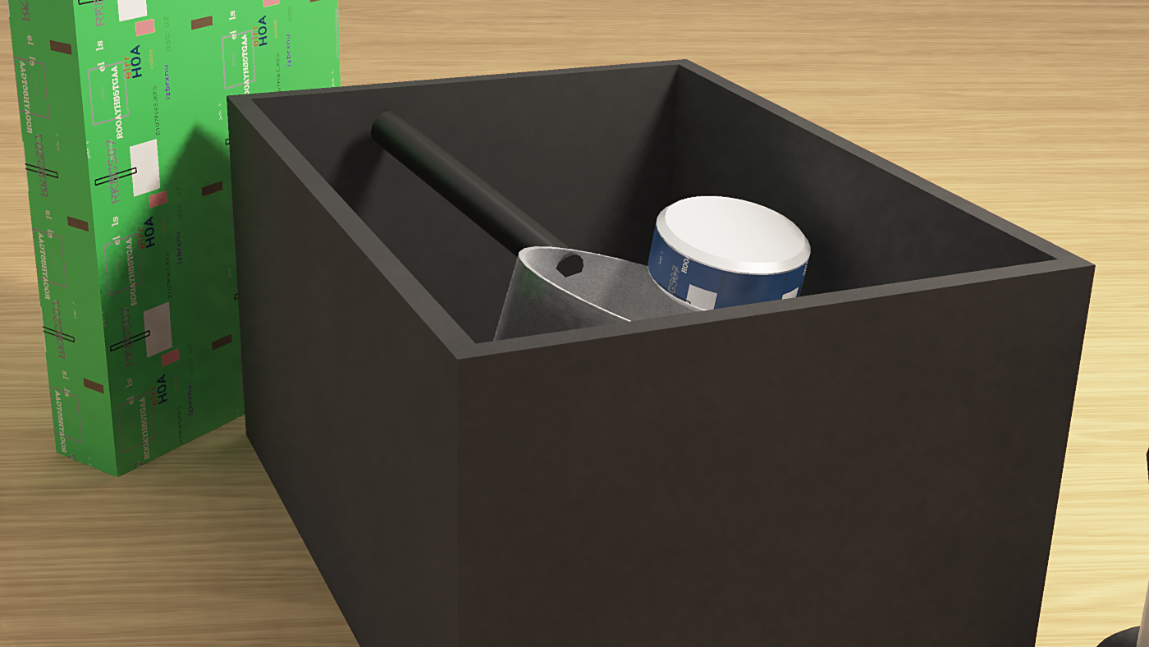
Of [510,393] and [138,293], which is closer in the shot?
[510,393]

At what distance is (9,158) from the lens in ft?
5.10

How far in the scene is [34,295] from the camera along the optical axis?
4.068ft

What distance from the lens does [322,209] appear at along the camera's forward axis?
2.541ft

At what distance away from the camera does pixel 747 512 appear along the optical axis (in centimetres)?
69.7

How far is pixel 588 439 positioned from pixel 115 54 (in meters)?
0.41

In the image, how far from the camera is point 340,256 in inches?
29.71

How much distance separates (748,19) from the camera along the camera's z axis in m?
2.21

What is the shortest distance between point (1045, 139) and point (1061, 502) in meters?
0.81

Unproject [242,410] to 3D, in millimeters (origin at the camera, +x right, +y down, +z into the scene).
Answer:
(-215, 56, 1057)

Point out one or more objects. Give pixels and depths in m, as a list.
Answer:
- can [726,254]: 0.855 m

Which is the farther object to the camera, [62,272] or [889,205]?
[62,272]

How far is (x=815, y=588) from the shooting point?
72.9 centimetres

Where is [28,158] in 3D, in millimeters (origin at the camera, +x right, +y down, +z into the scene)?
(-311, -94, 929)

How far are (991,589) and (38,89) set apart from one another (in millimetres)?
572

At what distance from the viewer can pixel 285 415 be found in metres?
0.92

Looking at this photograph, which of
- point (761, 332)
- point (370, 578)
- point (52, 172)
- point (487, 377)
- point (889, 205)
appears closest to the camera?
point (487, 377)

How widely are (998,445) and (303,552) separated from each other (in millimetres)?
386
